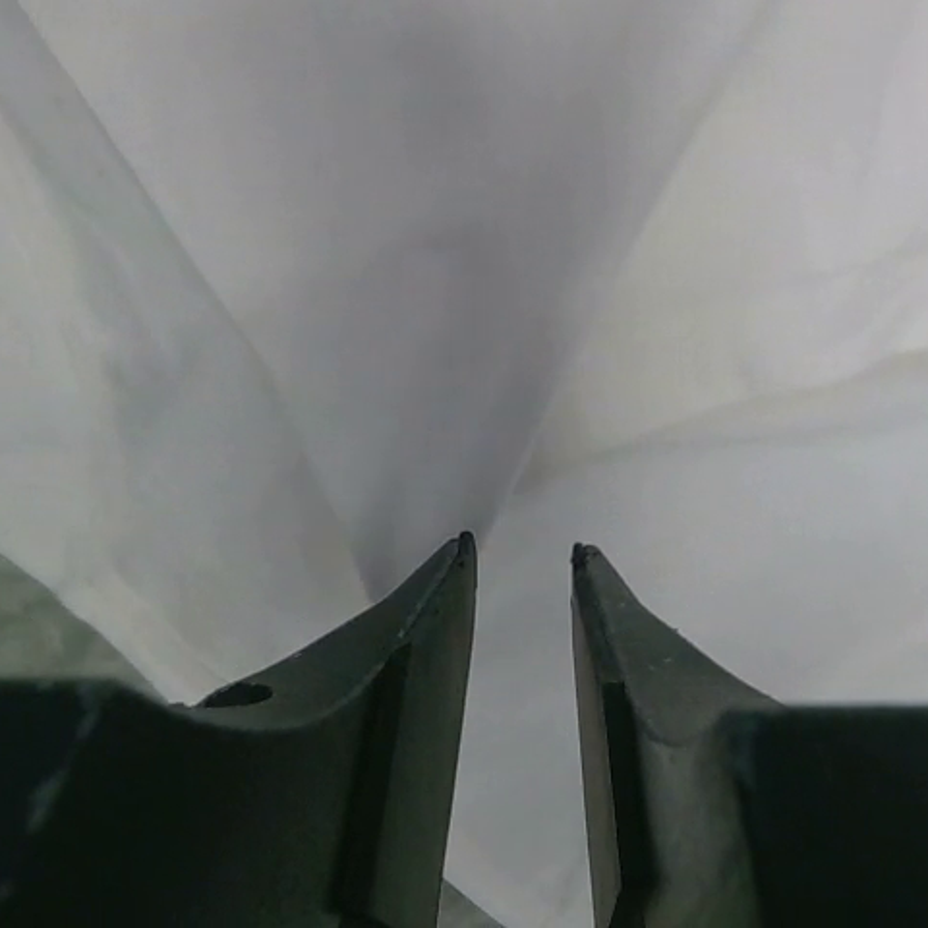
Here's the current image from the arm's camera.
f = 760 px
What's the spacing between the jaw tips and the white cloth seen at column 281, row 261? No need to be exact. 0.08 m
